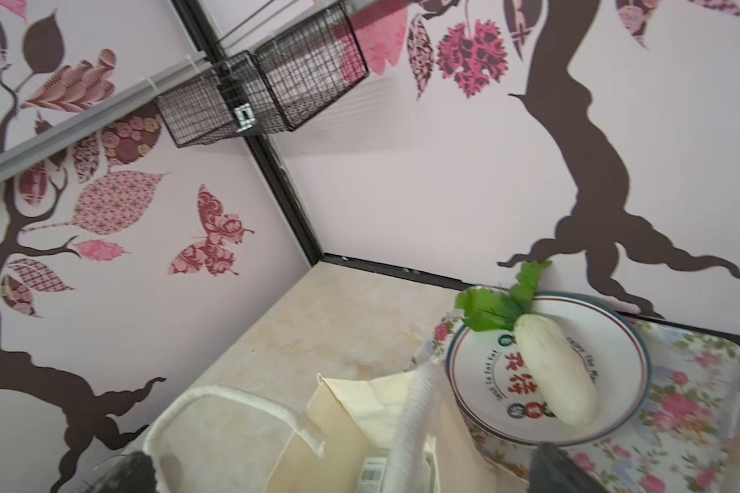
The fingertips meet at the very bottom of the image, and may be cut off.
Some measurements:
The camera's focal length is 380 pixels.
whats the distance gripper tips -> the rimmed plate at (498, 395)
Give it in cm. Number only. 38.8
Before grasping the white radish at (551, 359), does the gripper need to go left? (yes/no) No.
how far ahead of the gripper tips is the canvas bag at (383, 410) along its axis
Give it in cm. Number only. 19.3
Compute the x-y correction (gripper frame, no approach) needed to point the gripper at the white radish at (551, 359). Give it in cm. right by 20.9 / down by 17.4
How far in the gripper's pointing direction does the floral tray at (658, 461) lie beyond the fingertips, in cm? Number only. 15.7
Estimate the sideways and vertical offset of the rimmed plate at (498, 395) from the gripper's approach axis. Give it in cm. right by 17.2 / down by 23.6
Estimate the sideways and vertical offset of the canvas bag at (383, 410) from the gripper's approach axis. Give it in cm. right by 3.6 / down by 19.0
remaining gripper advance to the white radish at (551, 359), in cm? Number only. 24.0
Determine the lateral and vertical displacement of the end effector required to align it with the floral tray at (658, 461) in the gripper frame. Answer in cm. right by 26.8 / down by 20.6
